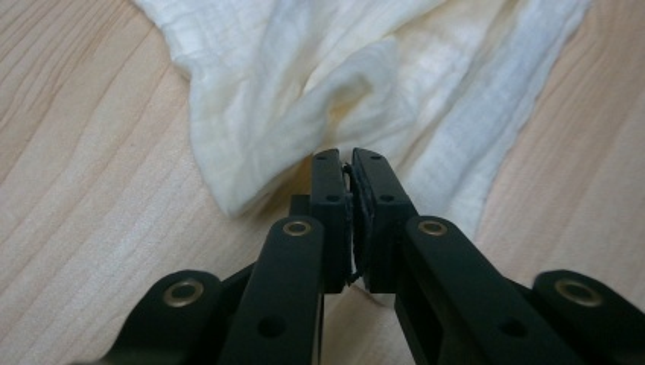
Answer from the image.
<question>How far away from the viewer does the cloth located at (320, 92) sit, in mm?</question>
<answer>99mm</answer>
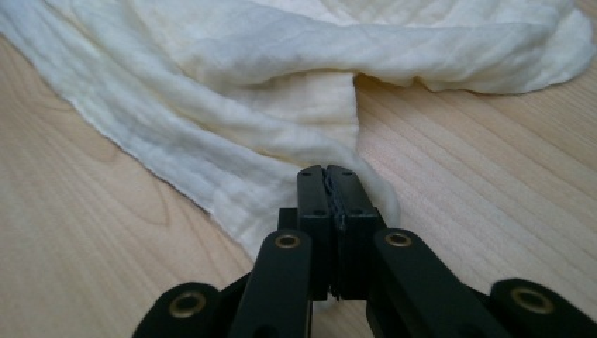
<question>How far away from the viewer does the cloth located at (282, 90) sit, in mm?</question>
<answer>131mm</answer>
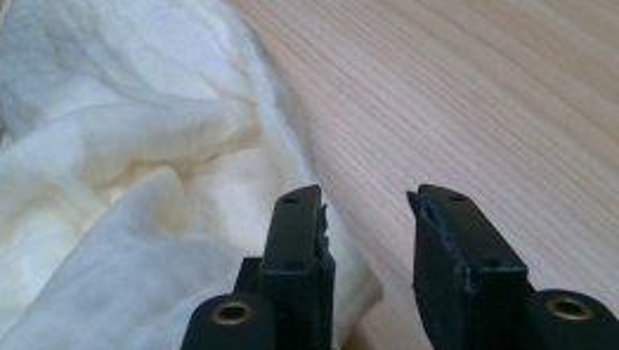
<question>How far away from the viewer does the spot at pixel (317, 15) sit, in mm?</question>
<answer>209mm</answer>
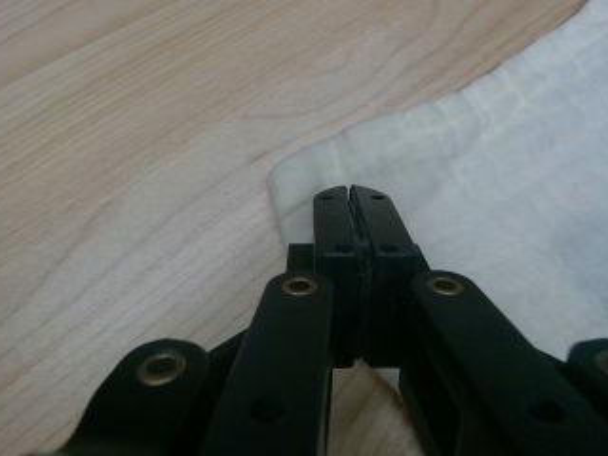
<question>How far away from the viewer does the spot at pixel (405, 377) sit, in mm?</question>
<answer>82mm</answer>
